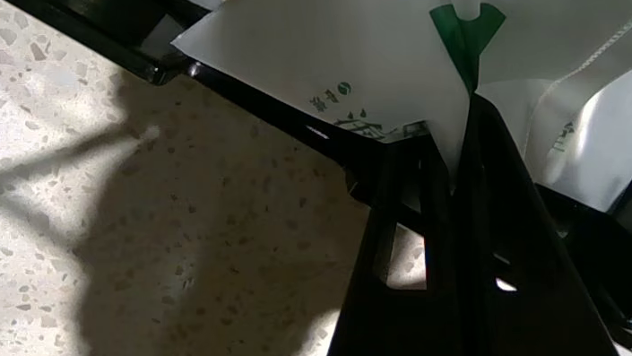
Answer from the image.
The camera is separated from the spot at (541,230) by 0.090 m.
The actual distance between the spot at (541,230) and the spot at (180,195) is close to 0.124 m.
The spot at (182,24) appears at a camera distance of 0.142 m.
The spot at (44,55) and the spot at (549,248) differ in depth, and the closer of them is the spot at (549,248).
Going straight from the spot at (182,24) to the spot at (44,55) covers 0.054 m.
